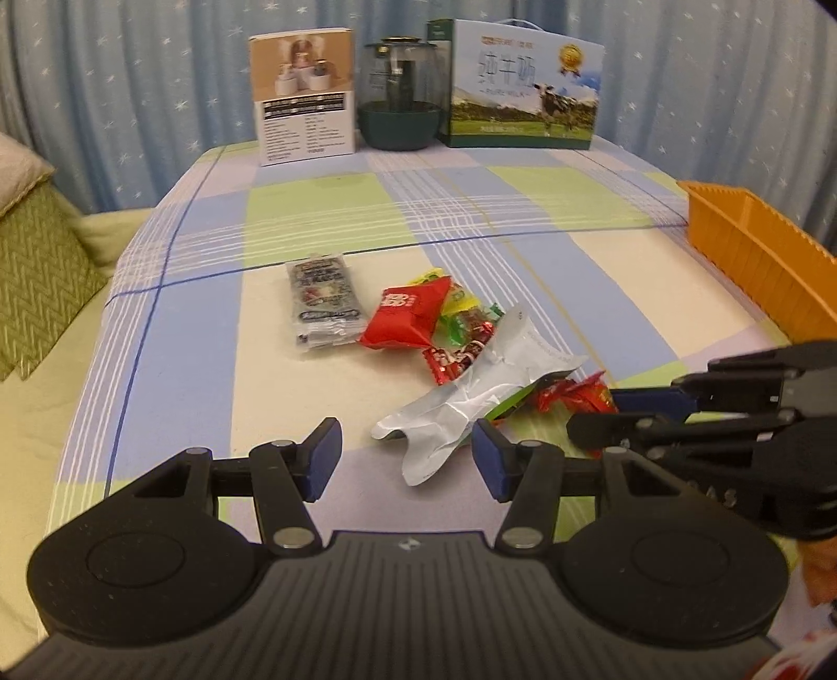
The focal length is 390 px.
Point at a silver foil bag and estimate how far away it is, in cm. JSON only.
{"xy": [471, 398], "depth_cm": 18.2}
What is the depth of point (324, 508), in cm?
16.4
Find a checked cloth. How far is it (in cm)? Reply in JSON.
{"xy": [523, 220], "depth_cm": 36.9}
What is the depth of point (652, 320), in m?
0.266
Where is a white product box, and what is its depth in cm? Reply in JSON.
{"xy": [304, 94], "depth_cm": 43.5}
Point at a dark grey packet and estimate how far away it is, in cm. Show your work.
Position in the image: (322, 298)
Opposite edges: (291, 306), (357, 297)
Size in pixels = sqrt((357 - 291)^2 + (306 - 297)^2) = 67 px
Actual size: about 4.1 cm
Depth = focal length * actual size / size in pixels = 390 * 4.1 / 67 = 23.9 cm
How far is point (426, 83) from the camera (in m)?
0.481
